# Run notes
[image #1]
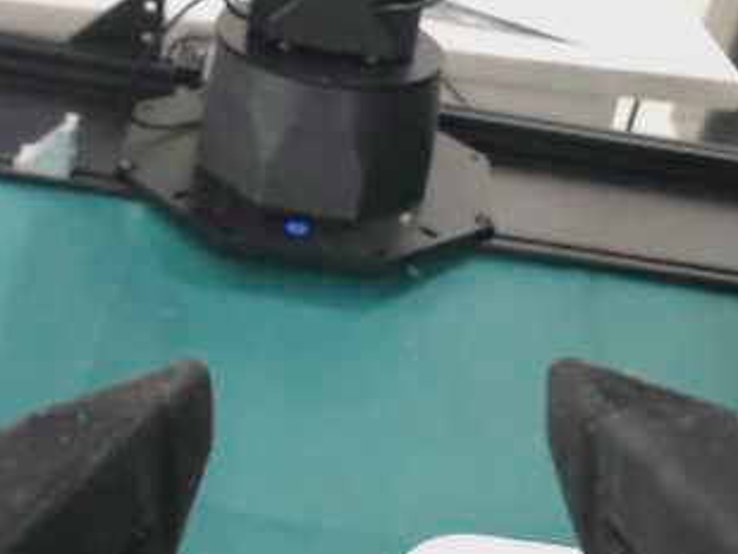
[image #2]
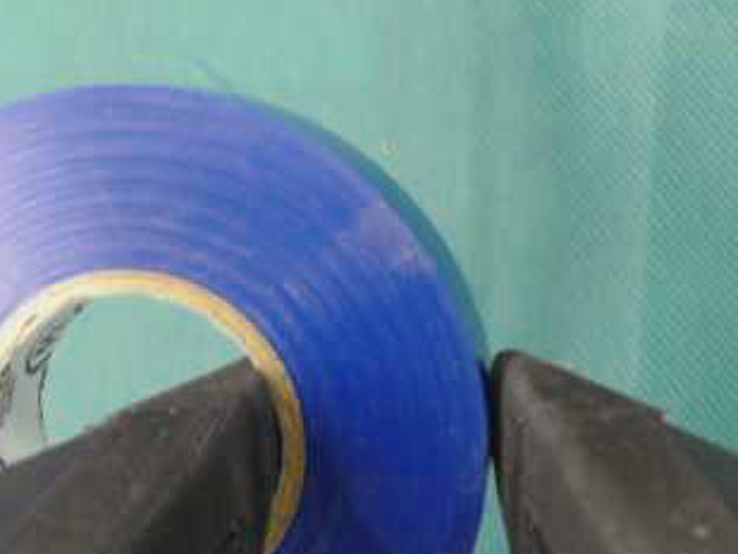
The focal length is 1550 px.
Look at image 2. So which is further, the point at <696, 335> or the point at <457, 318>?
The point at <696, 335>.
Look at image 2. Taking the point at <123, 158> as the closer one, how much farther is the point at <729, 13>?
Approx. 12.3 centimetres.
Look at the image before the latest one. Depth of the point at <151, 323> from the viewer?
Approx. 72.7 centimetres.
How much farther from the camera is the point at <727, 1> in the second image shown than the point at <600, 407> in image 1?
13.3 centimetres.
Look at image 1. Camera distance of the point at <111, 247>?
Approx. 78.6 centimetres.
